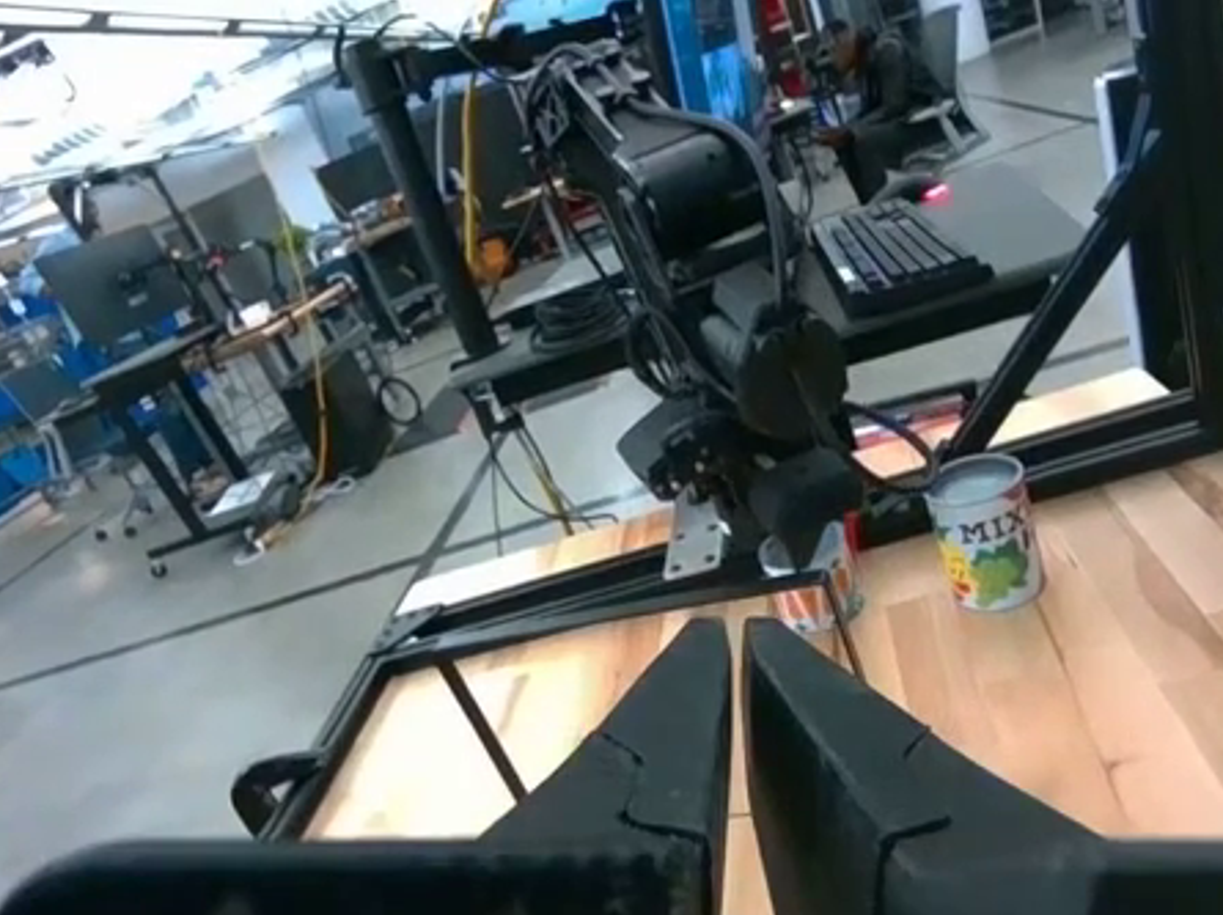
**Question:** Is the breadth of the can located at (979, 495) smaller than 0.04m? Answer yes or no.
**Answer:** no

